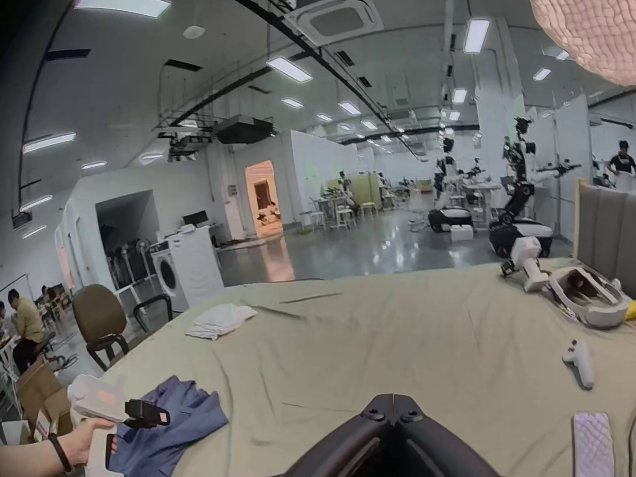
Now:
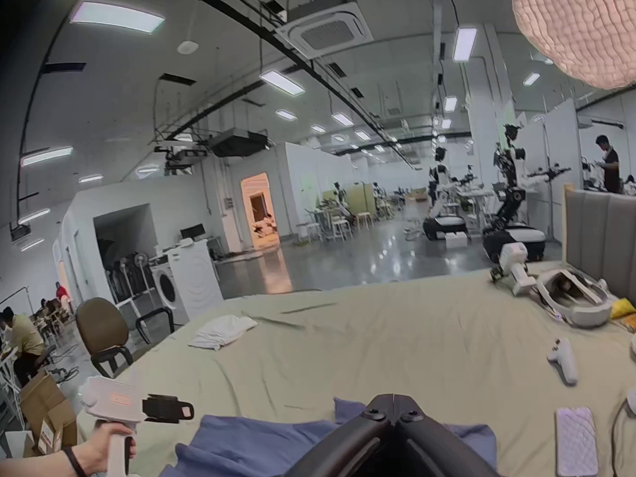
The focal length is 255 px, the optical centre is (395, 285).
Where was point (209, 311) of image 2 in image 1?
[209, 299]
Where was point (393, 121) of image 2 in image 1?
[400, 111]
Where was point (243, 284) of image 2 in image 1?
[244, 272]
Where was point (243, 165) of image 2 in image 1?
[248, 152]
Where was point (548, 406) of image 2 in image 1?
[565, 410]
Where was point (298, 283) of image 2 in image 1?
[301, 272]
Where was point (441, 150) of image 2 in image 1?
[449, 142]
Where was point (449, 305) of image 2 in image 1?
[458, 298]
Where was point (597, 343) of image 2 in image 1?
[612, 345]
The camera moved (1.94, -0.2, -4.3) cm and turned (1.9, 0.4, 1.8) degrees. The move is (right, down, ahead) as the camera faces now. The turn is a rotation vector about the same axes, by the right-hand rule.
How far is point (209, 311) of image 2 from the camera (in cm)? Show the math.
In image 1: (209, 299)
Lens distortion: too large to triangulate
Depth ~ 121.6 cm
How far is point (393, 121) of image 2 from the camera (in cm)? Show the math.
In image 1: (400, 111)
Lens distortion: too large to triangulate
Depth ~ 720.3 cm
